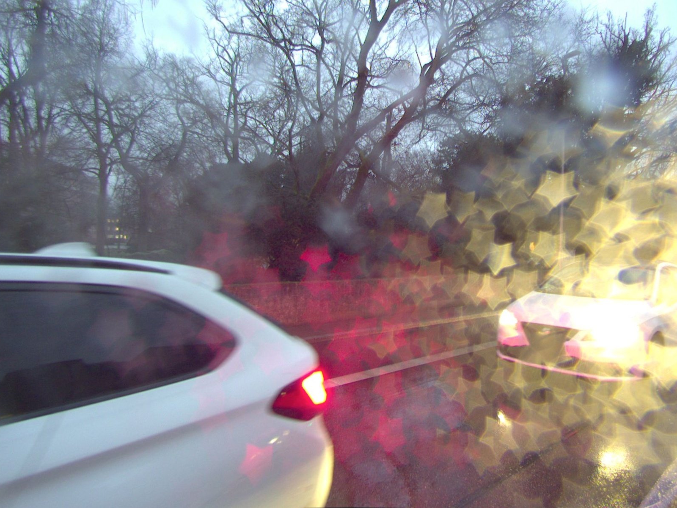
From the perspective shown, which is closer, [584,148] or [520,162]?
[520,162]

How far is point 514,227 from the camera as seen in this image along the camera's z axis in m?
14.9

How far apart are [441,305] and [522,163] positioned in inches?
311

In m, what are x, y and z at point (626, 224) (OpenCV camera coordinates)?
(15.26, -1.48, 21.56)

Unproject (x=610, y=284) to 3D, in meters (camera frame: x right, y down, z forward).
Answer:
(4.74, 0.51, 7.12)

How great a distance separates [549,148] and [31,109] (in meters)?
20.8

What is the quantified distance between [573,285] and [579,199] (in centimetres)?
1397

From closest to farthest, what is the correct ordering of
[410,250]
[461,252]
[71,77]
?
[71,77], [410,250], [461,252]

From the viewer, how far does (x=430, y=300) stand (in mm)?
10274

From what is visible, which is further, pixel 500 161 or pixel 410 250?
pixel 500 161

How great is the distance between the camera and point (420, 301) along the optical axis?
10.0 metres

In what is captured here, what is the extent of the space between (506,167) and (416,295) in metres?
8.02

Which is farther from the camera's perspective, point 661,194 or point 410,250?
point 661,194

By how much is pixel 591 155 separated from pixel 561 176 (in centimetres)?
437

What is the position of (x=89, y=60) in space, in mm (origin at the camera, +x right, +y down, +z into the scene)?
(-792, -594, 1368)

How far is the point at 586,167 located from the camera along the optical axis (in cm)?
1797

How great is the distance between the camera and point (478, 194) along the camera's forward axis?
15.4 meters

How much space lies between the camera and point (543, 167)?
1690 centimetres

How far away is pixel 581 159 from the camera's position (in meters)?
20.1

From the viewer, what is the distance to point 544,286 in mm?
6024

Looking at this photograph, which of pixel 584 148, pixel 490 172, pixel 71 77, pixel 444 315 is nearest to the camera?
pixel 71 77

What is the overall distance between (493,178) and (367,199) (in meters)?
13.4

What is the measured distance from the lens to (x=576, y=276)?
6.81 m
